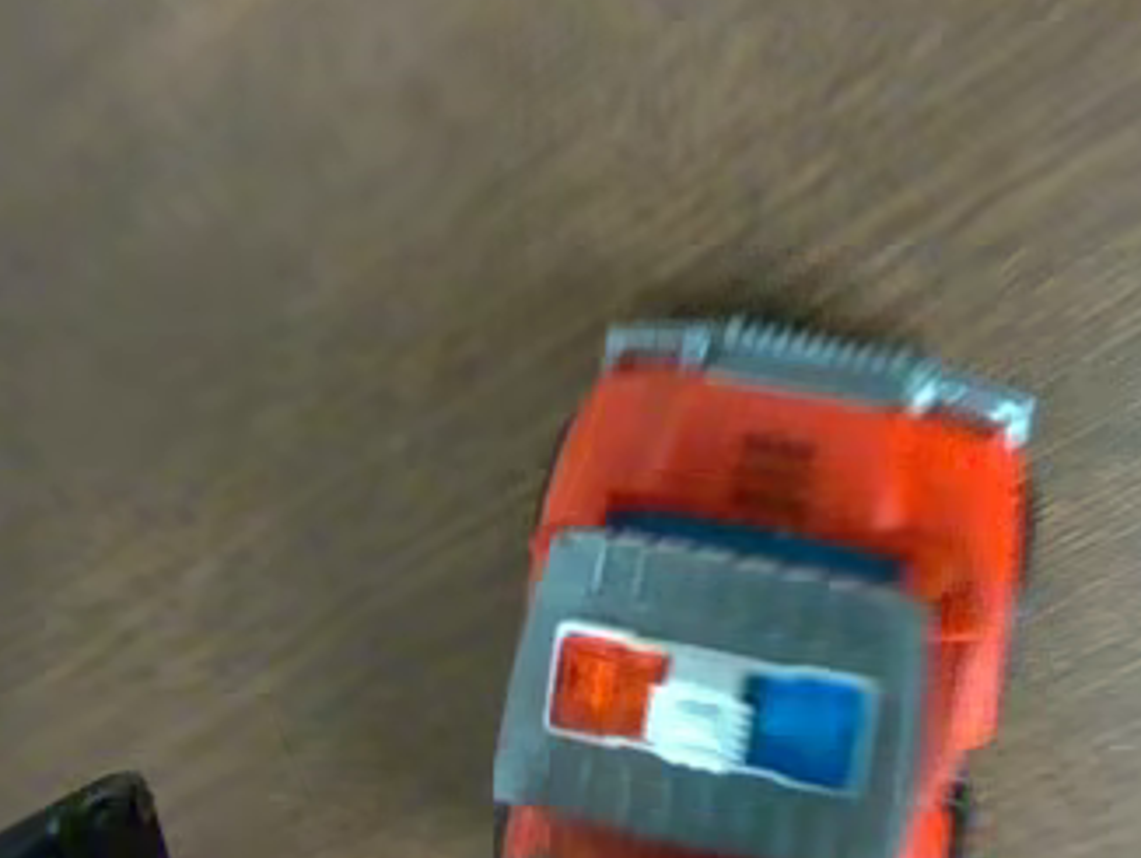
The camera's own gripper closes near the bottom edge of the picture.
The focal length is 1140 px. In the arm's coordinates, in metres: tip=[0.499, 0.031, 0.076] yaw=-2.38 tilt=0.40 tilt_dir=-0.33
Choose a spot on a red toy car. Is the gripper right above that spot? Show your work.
Red toy car: pixel (782, 527)
Spot straight below the gripper: (724, 797)
Offset right in the picture ≈ 0.002 m
Offset up in the picture ≈ 0.021 m
Picture right, in the arm's axes = (cos(yaw), sin(yaw)) = (cos(-2.38), sin(-2.38)) = (-0.724, -0.690)
Picture up, in the arm's axes = (-sin(yaw), cos(yaw)) = (0.690, -0.724)
Move = offset right × picture right + offset up × picture up = 0.002 × (-0.724, -0.690) + 0.021 × (0.690, -0.724) = (0.013, -0.017) m
Goal = tip + move = (0.499, 0.031) + (0.013, -0.017) = (0.512, 0.014) m
Length of the move = √(0.013² + (-0.017)²) = 0.021 m
Lined up (within 0.02 m)? 0.021 ≥ 0.02, so no
